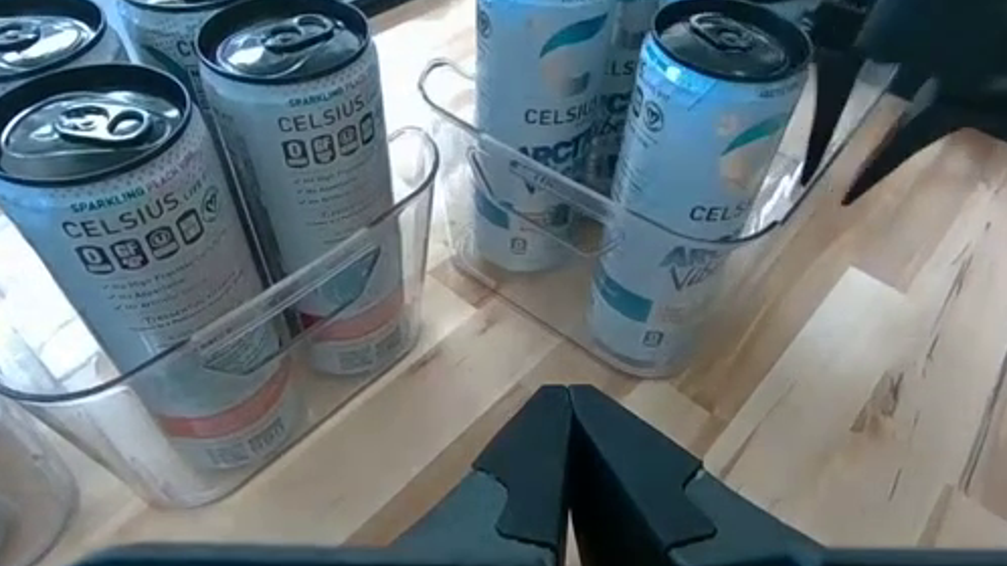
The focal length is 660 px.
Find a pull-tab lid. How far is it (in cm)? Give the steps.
Position in the image: (726, 37)
Endpoints: (656, 31), (811, 49)
Apparent span = √((811 − 656)² + (49 − 31)²) = 156 px
Real span ≈ 5.2 cm
Distance from the camera = focal length × real span / apparent span = 660 × 5.2 / 156 = 22.0 cm
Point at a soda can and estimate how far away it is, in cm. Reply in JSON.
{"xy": [5, 37], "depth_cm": 19.9}
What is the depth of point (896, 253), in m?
0.39
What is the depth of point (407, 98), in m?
0.46
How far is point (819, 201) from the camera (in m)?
0.42
